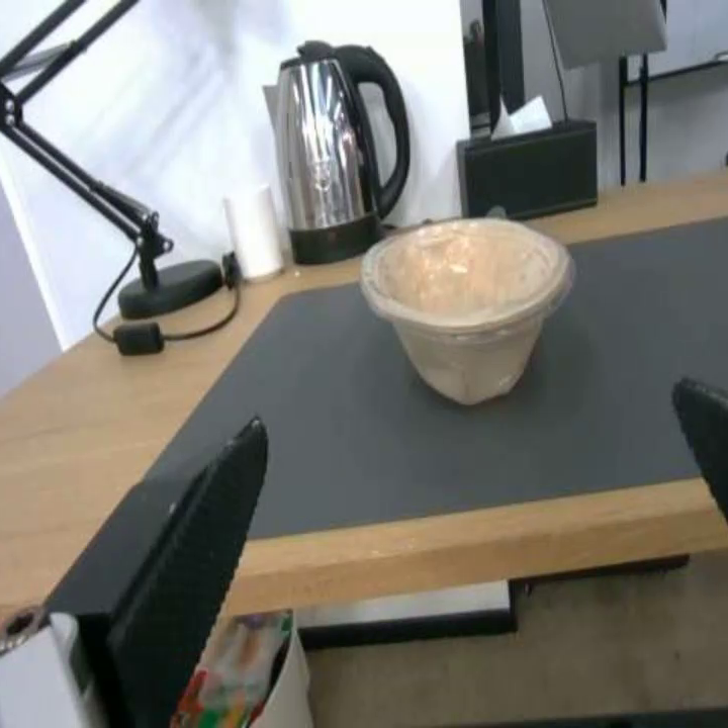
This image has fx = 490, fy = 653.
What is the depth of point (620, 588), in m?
1.28
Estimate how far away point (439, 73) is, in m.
0.79
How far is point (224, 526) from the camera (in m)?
0.09
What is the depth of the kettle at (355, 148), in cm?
73.7
